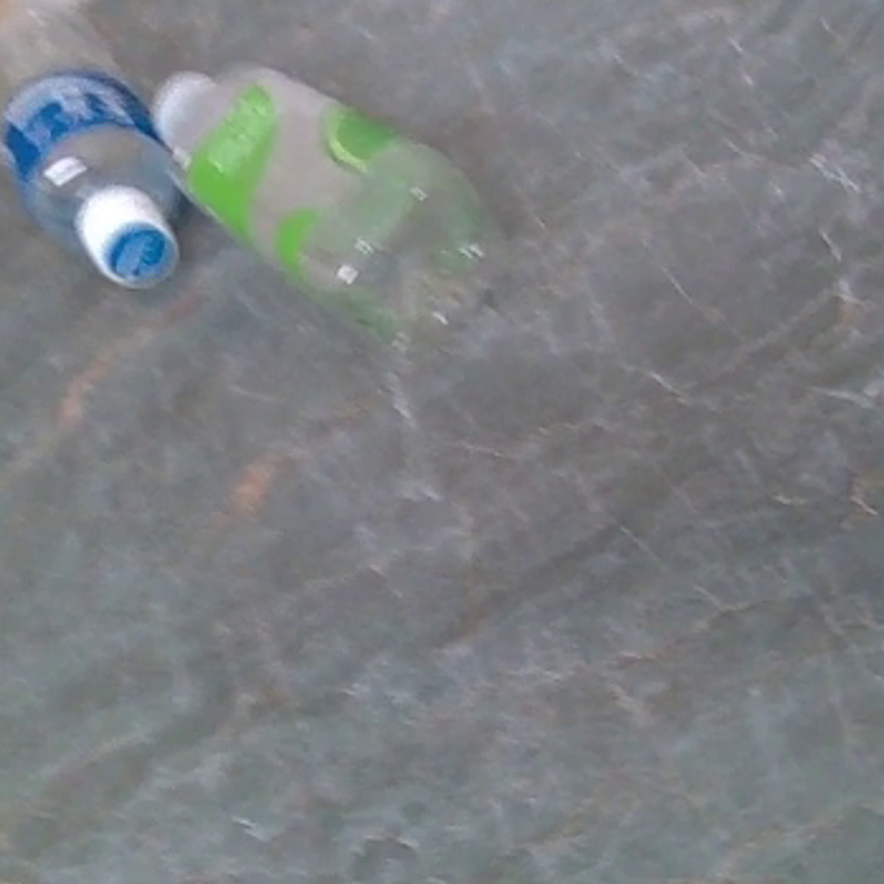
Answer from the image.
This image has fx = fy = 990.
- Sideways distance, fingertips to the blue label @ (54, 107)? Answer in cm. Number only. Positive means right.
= -14.7
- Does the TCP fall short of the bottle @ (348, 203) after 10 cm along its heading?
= yes
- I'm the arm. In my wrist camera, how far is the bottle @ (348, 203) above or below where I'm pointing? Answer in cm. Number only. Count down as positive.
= -0.2
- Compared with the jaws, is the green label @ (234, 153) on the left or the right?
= left
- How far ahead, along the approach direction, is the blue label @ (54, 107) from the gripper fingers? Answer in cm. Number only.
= 33.1
